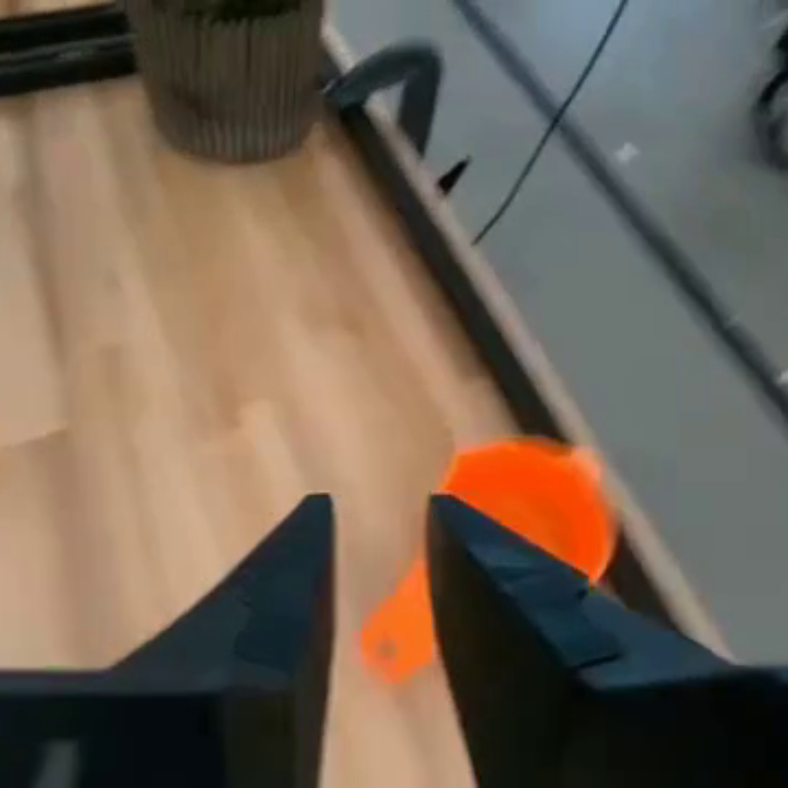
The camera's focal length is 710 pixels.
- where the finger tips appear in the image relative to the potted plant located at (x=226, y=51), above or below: below
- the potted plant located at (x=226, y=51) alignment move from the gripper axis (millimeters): left 72, up 105
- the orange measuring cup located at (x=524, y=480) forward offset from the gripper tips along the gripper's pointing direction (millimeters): 232
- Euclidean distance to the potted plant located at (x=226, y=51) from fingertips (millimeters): 421
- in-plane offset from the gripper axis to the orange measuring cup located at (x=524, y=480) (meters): right 0.093, down 0.112
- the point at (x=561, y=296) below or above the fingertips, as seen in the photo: above
